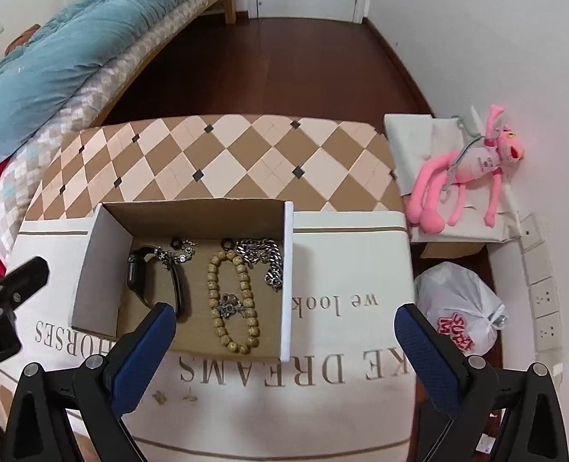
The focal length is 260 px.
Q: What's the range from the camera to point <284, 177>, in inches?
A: 11.8 in
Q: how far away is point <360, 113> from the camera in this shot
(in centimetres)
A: 103.5 cm
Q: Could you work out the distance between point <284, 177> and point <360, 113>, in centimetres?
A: 92.3 cm
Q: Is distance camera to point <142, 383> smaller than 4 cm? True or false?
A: False
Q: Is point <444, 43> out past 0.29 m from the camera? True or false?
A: True
